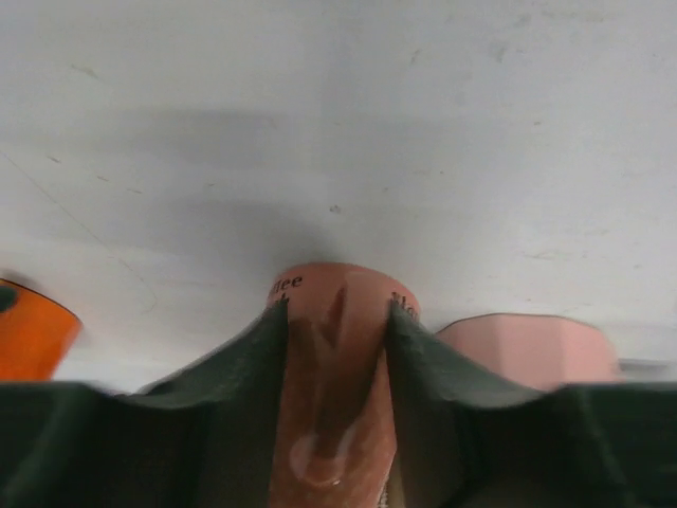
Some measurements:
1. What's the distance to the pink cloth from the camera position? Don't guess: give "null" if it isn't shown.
null
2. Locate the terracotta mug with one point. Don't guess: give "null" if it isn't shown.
<336, 423>
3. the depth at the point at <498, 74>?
Roughly 0.09 meters from the viewpoint.
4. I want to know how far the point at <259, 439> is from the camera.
Maybe 0.09 meters.
